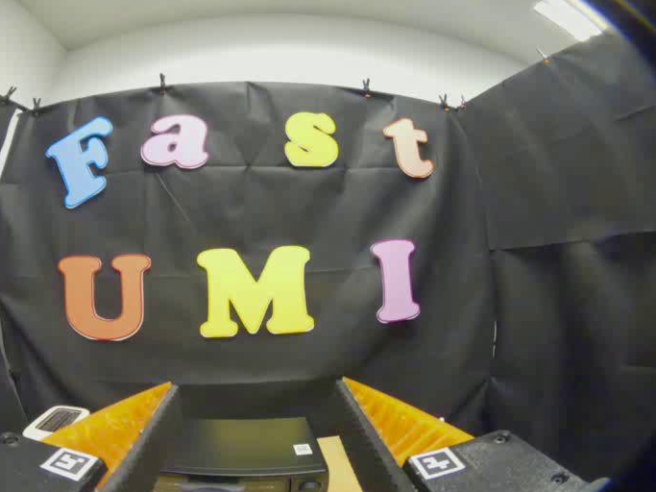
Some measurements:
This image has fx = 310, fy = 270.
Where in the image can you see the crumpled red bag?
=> I don't see any crumpled red bag in this image.
